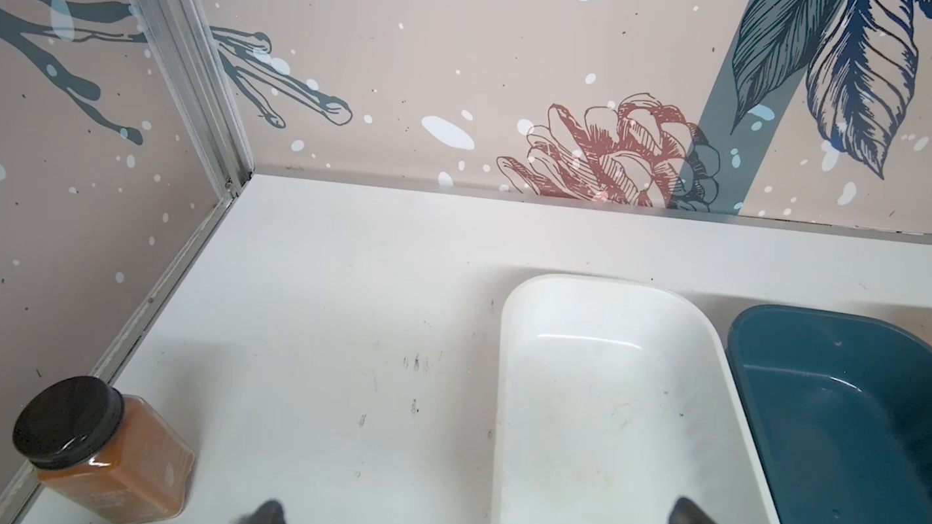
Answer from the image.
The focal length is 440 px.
Turn this photo upside down. Is the gripper then to the left or right of the orange-filled jar? Answer: left
Of left or right, which half of the picture lacks the orange-filled jar? Answer: right
